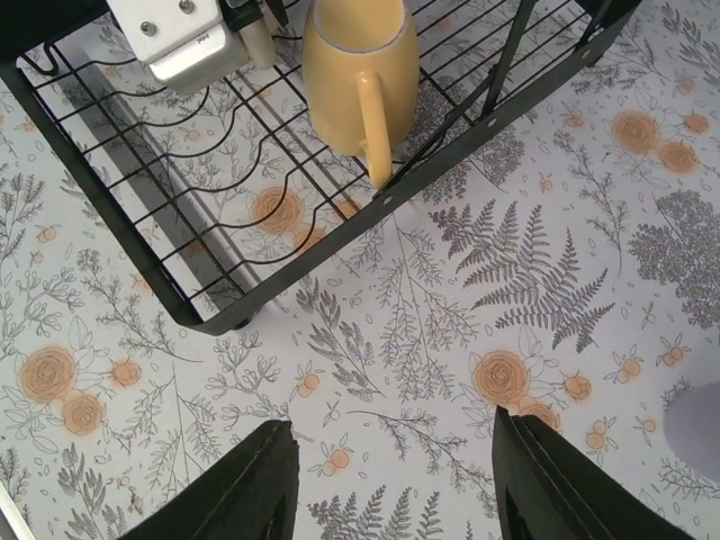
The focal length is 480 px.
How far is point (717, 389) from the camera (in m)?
0.301
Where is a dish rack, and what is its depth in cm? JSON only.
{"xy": [231, 203], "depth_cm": 38.1}
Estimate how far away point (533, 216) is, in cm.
38.6
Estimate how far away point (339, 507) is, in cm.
33.2
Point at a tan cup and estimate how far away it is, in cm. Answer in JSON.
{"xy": [360, 39], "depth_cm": 27.1}
